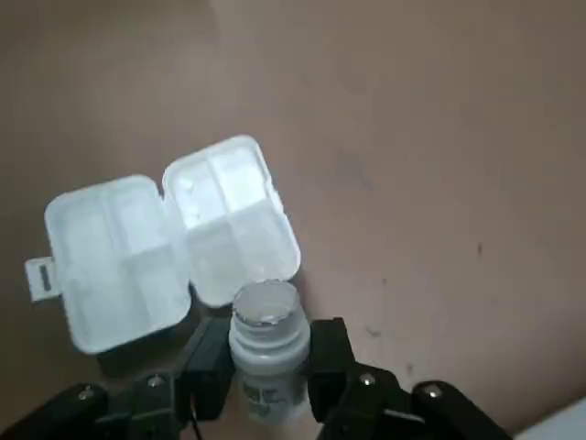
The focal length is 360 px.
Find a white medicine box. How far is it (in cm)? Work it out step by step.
Position in the image: (129, 247)
Endpoints: (31, 292), (279, 198)
Size in pixels = √((279 − 31)² + (292 − 198)²) = 265 px
Actual size ≈ 16.3 cm
Distance = focal length × actual size / size in pixels = 360 × 16.3 / 265 = 22.1 cm
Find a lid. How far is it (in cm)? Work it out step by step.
Position in the image: (241, 242)
Endpoints: (186, 238), (280, 200)
Size in pixels = √((280 − 186)² + (238 − 200)²) = 101 px
Actual size ≈ 7.1 cm
Distance = focal length × actual size / size in pixels = 360 × 7.1 / 101 = 25.3 cm
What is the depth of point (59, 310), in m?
0.246
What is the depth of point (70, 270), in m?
0.231
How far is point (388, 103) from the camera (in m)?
0.293
